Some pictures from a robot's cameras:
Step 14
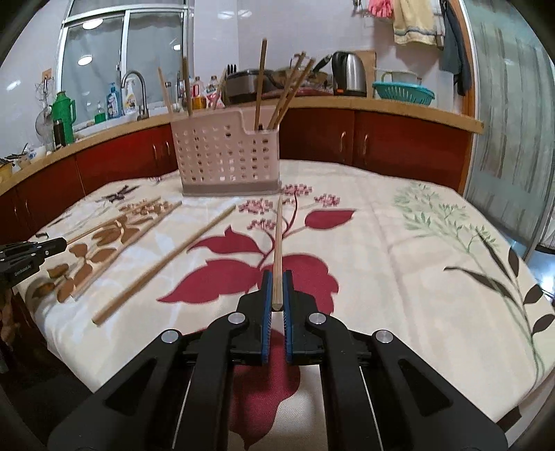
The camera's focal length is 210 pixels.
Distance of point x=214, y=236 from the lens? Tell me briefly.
The z-distance from the camera to point x=214, y=236 is 9.9 inches.

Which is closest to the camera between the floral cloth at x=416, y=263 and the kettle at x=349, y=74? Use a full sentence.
In the depth comparison of the floral cloth at x=416, y=263 and the kettle at x=349, y=74, the closer one is the floral cloth.

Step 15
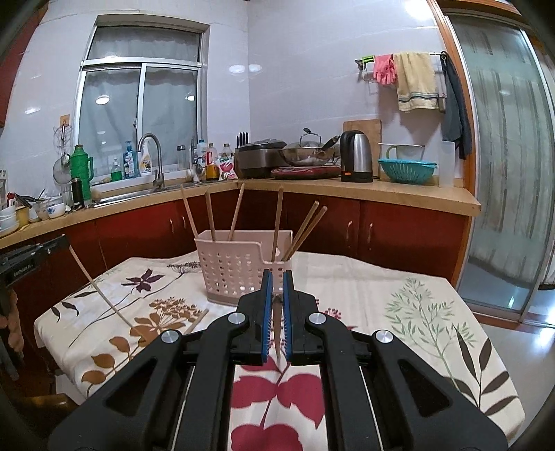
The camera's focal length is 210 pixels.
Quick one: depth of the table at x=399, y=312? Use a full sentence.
Measured from the camera, the table at x=399, y=312 is 13.8 inches away.

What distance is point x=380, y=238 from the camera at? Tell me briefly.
The depth at point x=380, y=238 is 26.6 inches.

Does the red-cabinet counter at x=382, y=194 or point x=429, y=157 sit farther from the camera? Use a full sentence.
Seen from the camera, of the red-cabinet counter at x=382, y=194 and point x=429, y=157 the further one is point x=429, y=157.

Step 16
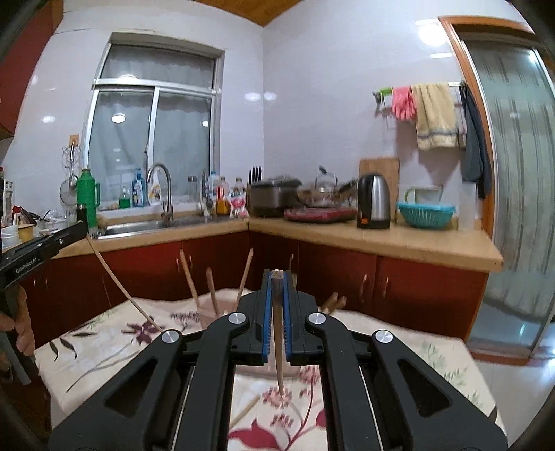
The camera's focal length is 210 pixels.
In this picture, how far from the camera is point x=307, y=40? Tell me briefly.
Point x=307, y=40 lies at roughly 51.3 inches from the camera.

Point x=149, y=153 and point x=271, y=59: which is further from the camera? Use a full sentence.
Measured from the camera, the farther of point x=149, y=153 and point x=271, y=59 is point x=271, y=59.

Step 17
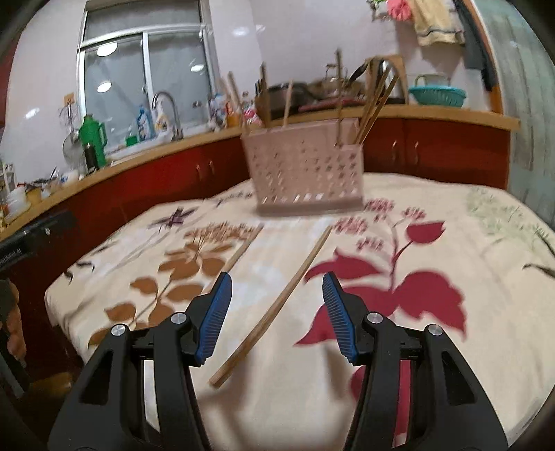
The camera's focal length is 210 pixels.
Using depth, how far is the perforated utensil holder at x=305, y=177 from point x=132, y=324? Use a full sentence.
The straight-line distance between the perforated utensil holder at x=305, y=177 and point x=132, y=324 is 12.2 inches.

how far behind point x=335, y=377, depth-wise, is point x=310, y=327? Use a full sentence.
Point x=310, y=327 sits deeper in the scene than point x=335, y=377, by 1.8 inches.

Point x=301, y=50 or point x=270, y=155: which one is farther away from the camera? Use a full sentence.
In this photo, of point x=301, y=50 and point x=270, y=155, the more distant one is point x=301, y=50.

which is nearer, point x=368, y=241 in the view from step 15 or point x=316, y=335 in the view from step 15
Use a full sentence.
Depth-wise, of point x=368, y=241 in the view from step 15 and point x=316, y=335 in the view from step 15, the nearer is point x=316, y=335 in the view from step 15.

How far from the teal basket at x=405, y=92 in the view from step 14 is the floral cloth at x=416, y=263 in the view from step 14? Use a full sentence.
Going straight from the floral cloth at x=416, y=263 in the view from step 14 to the teal basket at x=405, y=92 in the view from step 14 covers 32.4 inches.

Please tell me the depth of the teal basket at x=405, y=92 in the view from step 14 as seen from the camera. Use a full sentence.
The z-distance from the camera to the teal basket at x=405, y=92 in the view from step 14 is 25.1 inches.

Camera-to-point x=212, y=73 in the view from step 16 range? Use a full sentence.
The distance from the camera to point x=212, y=73 in the view from step 16 is 63.4 inches.

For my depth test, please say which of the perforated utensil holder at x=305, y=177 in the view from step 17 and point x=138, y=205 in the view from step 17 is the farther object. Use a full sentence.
Between the perforated utensil holder at x=305, y=177 in the view from step 17 and point x=138, y=205 in the view from step 17, the greater distance from the camera belongs to point x=138, y=205 in the view from step 17.

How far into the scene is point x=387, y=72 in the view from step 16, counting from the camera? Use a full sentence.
Seen from the camera, point x=387, y=72 in the view from step 16 lies at a depth of 36.9 inches.

